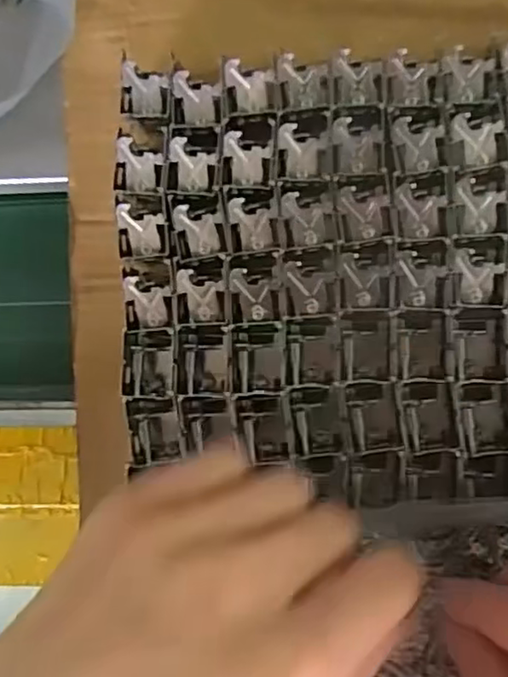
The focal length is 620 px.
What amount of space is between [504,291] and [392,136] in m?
0.08

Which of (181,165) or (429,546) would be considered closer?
(429,546)

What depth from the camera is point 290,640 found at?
14.2cm

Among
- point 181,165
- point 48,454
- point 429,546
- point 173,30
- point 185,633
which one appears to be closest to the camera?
point 185,633

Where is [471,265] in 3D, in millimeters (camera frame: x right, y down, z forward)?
(90, -30, 247)

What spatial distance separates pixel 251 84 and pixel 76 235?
11.2cm

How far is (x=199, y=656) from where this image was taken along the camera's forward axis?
0.14 metres

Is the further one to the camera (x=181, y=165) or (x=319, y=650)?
(x=181, y=165)

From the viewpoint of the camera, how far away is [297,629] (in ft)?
0.47

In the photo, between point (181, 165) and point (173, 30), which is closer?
point (181, 165)

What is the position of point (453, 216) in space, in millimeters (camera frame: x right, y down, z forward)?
(84, -51, 251)

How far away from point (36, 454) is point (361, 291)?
19.4 centimetres

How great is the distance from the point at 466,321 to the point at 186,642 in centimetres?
17.7

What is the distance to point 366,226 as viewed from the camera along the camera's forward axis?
0.853 feet

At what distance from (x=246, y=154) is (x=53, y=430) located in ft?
0.58

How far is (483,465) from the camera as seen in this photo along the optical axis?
262mm

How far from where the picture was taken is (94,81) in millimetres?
307

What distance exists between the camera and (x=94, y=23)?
30.4 cm

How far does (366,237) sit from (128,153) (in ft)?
0.36

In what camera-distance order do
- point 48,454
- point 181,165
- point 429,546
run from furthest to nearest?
point 48,454 > point 181,165 > point 429,546

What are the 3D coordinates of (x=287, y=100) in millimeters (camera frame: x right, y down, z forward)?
(15, -105, 266)

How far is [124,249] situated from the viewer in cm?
27.6

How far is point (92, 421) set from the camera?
31.2 centimetres
